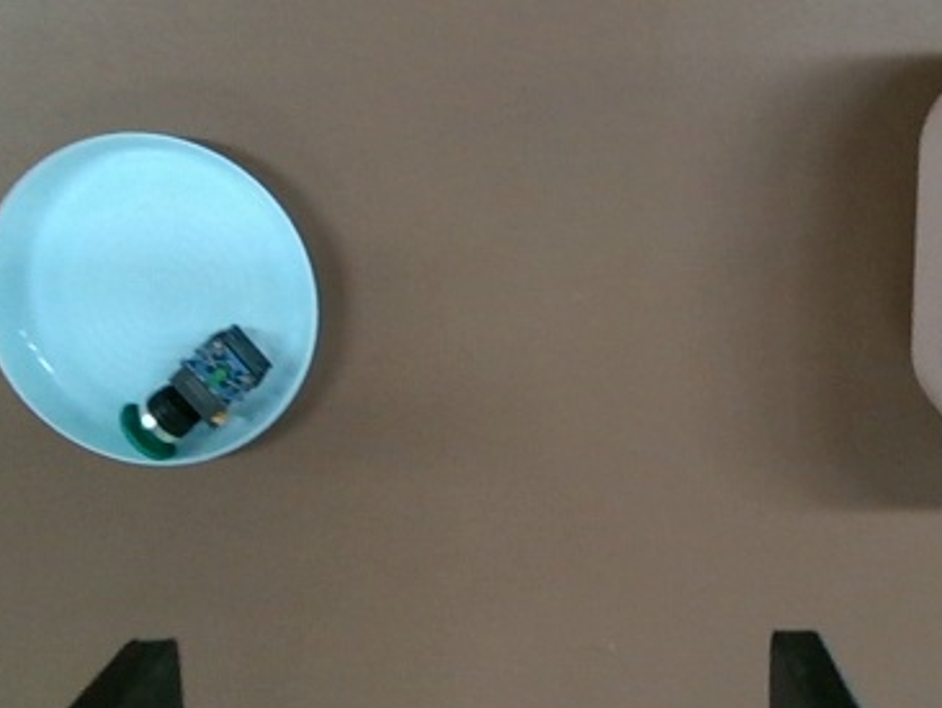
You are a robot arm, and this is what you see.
the light blue plate located at (135, 243) horizontal offset from tool tip: Left 21.7 centimeters.
the light blue plate located at (135, 243) depth along approach from the jaw tips: 39.1 centimeters.
